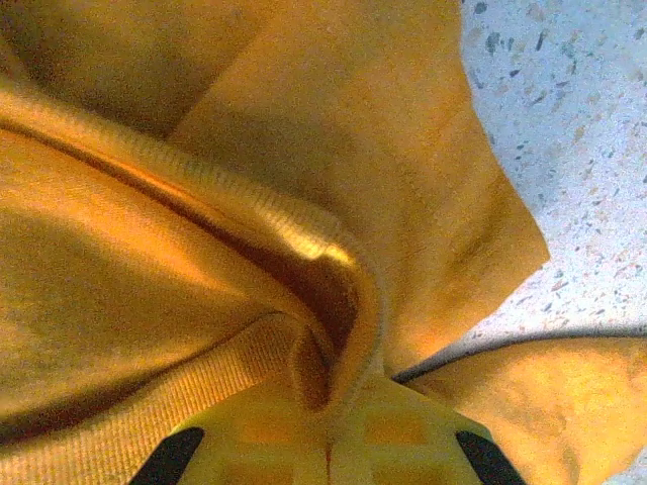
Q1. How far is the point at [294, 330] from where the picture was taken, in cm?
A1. I'd say 9.8 cm.

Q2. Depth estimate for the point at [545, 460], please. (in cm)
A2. Its depth is about 16.1 cm.

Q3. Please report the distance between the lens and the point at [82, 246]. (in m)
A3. Approximately 0.082 m.

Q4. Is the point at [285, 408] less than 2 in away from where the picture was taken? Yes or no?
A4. no

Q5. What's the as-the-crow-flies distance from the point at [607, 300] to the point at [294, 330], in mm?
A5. About 118 mm.

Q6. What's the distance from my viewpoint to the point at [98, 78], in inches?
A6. Close to 2.7 in.

